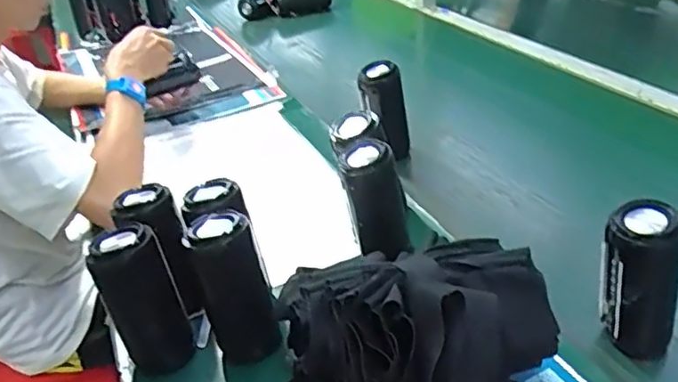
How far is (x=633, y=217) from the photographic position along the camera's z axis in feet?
1.677

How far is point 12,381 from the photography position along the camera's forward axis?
97.6 centimetres

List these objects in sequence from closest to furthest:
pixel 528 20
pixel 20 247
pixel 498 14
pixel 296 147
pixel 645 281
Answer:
1. pixel 645 281
2. pixel 20 247
3. pixel 296 147
4. pixel 528 20
5. pixel 498 14

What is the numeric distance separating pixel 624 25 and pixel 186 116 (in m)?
1.144

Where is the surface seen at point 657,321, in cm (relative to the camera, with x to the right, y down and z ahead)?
(29.1, 12.0, 54.1)

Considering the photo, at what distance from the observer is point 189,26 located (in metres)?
1.359

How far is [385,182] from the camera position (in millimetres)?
632

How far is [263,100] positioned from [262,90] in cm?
1.8

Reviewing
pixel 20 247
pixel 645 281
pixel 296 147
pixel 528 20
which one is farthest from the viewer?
pixel 528 20

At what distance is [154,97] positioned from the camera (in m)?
0.995

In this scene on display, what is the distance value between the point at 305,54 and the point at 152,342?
2.908 feet

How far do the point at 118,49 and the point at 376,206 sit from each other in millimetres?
465

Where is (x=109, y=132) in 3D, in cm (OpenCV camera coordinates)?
(-29.4, -7.6, 79.4)

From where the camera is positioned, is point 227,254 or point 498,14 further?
point 498,14

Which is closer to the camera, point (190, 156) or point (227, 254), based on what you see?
point (227, 254)

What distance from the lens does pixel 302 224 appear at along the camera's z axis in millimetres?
1181

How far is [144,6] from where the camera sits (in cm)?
141.9

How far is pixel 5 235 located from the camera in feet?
2.865

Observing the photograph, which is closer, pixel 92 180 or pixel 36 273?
pixel 92 180

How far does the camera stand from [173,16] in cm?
145.9

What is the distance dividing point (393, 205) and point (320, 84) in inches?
24.79

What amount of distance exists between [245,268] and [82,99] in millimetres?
772

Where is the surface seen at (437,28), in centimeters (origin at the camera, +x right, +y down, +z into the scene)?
(23.0, -38.0, 140.2)
